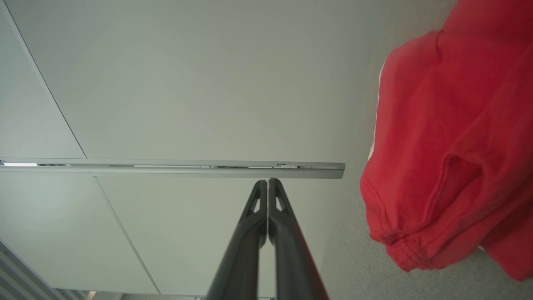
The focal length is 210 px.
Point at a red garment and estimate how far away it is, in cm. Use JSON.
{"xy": [447, 180], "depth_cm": 11.5}
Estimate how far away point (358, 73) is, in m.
0.600
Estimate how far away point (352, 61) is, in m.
0.583
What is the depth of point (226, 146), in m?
0.750
